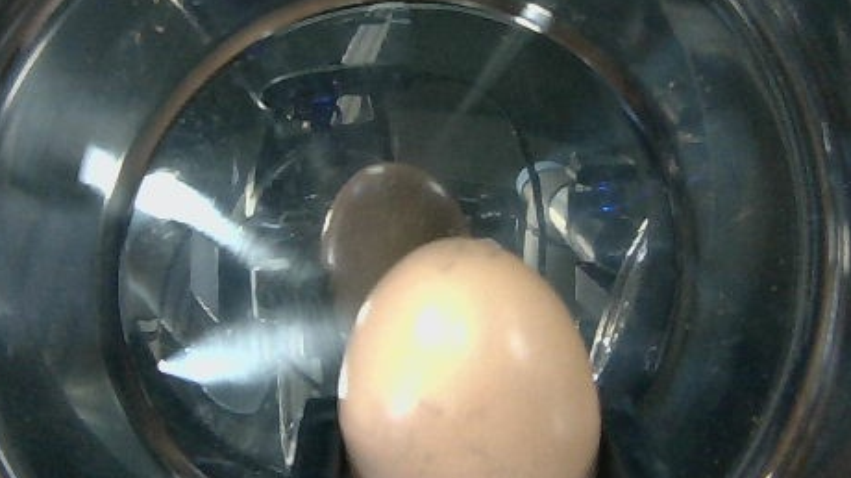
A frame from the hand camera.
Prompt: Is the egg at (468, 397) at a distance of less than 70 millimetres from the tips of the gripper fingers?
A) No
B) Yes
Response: B) Yes

